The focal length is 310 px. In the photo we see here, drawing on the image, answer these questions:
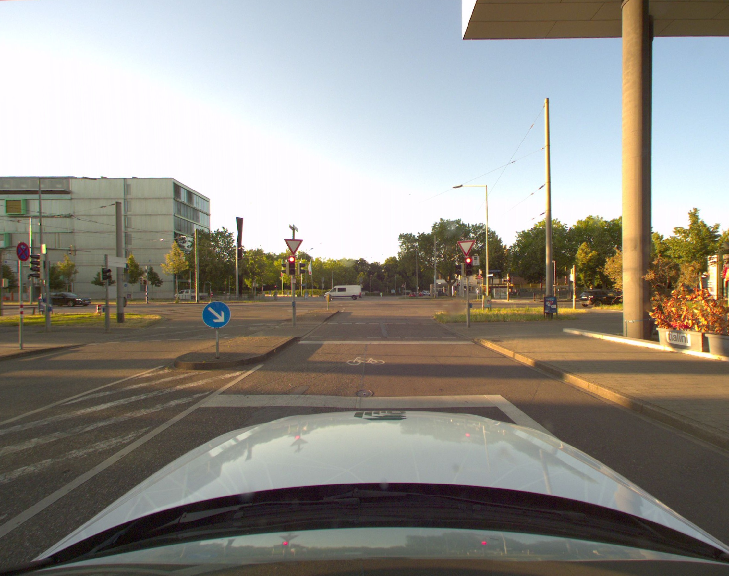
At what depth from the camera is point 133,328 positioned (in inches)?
637

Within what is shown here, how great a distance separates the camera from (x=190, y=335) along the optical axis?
1281 centimetres

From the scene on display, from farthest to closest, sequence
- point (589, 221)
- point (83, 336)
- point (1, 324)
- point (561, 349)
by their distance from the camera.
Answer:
point (589, 221), point (1, 324), point (83, 336), point (561, 349)

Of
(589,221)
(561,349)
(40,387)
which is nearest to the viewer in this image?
(40,387)

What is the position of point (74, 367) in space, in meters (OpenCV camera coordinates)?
(-6.62, 1.80, 7.42)

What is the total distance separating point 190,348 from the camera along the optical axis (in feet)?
30.9

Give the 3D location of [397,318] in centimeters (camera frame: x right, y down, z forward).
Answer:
(197, 180, 1834)

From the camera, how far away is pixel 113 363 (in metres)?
7.73

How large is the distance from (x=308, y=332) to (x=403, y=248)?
5980 centimetres

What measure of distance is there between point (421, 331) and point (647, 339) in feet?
23.5

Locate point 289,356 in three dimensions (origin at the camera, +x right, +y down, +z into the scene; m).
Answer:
(-1.84, 1.68, 7.85)

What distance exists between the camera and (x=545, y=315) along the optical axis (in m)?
16.6

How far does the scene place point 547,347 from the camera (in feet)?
26.1

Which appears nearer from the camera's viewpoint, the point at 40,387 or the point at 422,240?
the point at 40,387

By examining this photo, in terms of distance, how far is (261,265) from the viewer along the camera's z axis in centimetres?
6330

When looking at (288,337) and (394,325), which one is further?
(394,325)

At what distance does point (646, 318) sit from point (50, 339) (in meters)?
20.8

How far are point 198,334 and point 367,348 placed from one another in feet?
25.3

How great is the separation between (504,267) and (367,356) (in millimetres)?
55458

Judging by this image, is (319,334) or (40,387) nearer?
(40,387)

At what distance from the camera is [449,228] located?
64.0 m

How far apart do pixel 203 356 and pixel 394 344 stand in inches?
200

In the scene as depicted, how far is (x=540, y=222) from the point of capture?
233 ft
